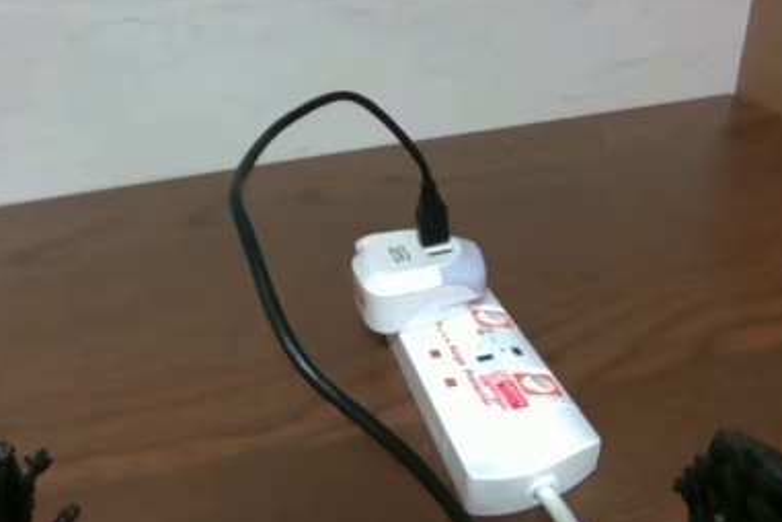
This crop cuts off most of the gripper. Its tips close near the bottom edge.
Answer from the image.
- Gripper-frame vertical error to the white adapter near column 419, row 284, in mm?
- 82 mm down
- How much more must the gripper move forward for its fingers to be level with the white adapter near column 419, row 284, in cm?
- ~23.3 cm
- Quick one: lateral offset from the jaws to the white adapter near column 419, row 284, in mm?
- 35 mm right
